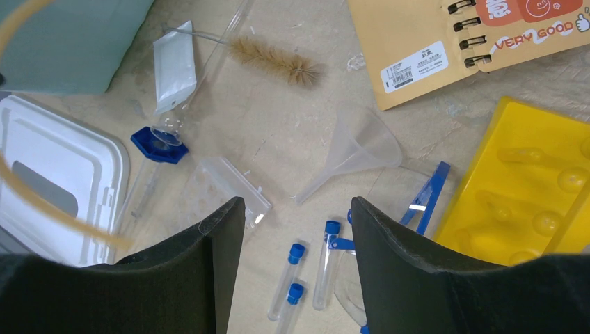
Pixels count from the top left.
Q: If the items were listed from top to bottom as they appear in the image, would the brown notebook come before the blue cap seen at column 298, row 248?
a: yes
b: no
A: a
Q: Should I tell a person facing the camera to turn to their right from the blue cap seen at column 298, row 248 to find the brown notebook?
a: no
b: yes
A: a
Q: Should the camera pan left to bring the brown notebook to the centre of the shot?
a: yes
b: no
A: b
